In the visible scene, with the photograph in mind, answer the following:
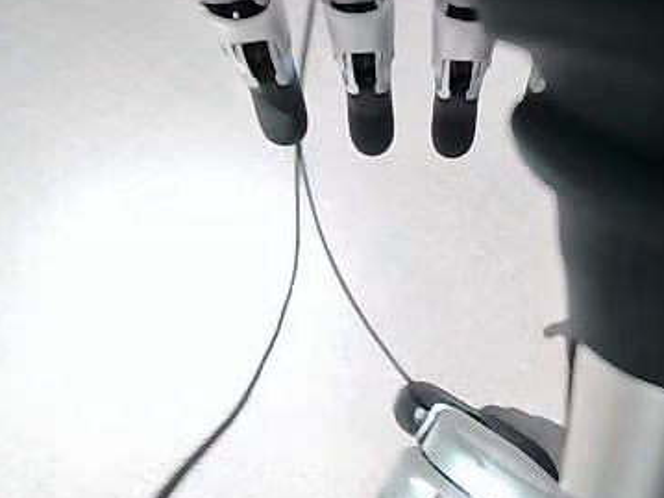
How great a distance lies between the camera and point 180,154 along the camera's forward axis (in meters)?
0.699

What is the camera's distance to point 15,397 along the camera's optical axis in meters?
0.668

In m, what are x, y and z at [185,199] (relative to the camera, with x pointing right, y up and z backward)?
(-0.164, 0.056, -0.687)

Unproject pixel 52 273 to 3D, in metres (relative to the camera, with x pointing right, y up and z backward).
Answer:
(-0.311, -0.030, -0.690)

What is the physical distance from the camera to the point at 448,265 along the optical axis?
0.641 meters

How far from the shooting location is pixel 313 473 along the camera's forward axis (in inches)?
23.72

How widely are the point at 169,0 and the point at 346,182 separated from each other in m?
0.305

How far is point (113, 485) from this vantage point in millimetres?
630

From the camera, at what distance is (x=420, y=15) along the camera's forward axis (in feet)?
2.342

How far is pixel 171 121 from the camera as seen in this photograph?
2.324 ft

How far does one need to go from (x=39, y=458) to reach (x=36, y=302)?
0.171m

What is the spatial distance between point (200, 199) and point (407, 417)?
0.343 m

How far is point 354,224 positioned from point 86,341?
1.069 ft

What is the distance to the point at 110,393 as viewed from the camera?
2.136 feet

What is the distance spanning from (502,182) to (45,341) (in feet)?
1.804

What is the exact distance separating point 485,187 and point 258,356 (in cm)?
32.7

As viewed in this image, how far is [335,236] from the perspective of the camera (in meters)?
0.658

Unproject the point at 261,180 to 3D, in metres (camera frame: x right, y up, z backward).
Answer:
(-0.079, 0.079, -0.681)
